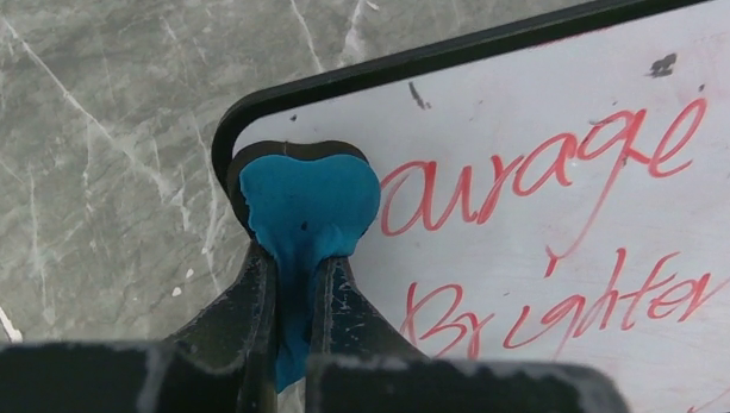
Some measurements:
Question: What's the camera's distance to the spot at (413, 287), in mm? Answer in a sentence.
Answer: Relative to the camera, the spot at (413, 287) sits at a depth of 174 mm.

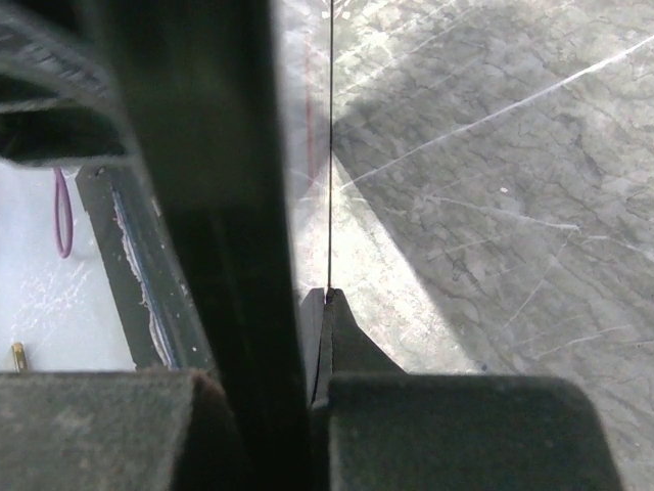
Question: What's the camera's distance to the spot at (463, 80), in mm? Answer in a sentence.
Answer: Relative to the camera, the spot at (463, 80) sits at a depth of 290 mm.

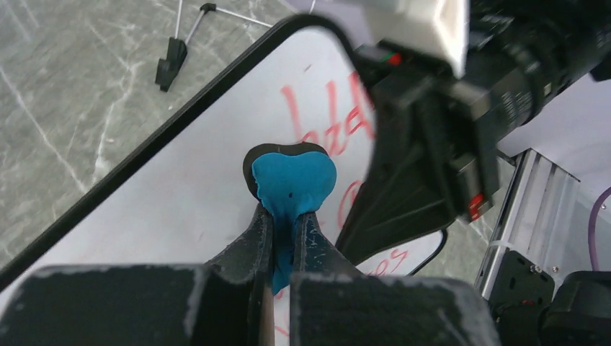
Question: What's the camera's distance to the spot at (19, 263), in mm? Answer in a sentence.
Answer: Relative to the camera, the spot at (19, 263) sits at a depth of 121 mm.

